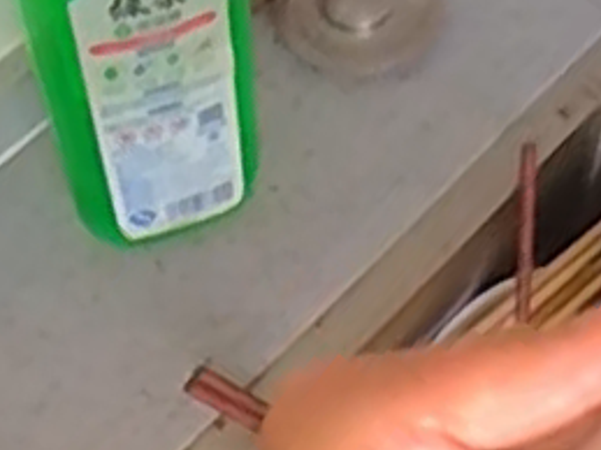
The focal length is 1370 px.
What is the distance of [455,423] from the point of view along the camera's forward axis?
255 mm

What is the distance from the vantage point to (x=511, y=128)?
2.221 ft

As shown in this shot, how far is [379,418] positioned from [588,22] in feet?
1.639

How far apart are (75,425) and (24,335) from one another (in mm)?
50

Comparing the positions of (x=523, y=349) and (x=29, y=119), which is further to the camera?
(x=29, y=119)

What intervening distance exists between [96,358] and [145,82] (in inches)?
5.58

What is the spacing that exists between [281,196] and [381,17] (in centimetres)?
11.4

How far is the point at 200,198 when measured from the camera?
2.063 feet

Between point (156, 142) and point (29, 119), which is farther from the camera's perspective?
point (29, 119)

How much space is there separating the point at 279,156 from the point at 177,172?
8.1 centimetres

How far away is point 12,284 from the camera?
24.95 inches

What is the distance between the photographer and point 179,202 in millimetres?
626

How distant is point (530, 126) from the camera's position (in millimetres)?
680

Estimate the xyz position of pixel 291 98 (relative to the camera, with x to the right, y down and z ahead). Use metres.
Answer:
(-0.005, -0.064, 0.690)

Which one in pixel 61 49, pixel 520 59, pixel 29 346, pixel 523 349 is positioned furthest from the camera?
pixel 520 59

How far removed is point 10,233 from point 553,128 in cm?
27.2

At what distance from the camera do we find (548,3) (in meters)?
0.721

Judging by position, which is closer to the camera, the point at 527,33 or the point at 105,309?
the point at 105,309

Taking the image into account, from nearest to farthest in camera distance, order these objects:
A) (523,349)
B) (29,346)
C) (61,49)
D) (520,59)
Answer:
(523,349) < (61,49) < (29,346) < (520,59)

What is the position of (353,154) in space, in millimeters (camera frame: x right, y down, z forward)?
(26, -35, 672)

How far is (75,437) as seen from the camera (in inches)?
23.58

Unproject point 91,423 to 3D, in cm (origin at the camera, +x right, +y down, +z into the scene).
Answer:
(-9.2, 8.7, 60.2)

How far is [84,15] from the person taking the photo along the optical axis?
498 mm
